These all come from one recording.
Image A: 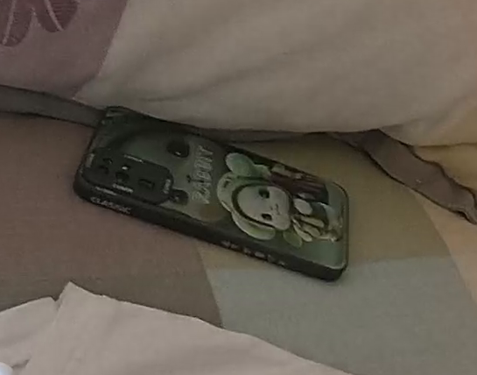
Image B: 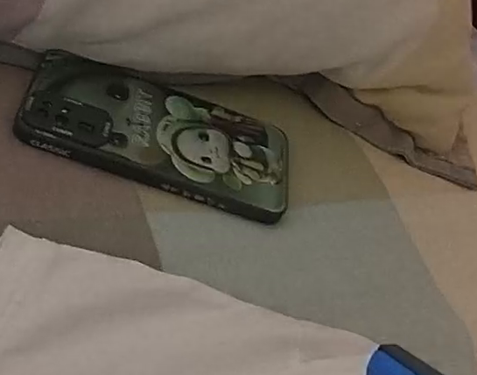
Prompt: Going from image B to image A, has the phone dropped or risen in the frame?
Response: dropped

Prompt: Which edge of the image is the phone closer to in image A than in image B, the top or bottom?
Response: bottom

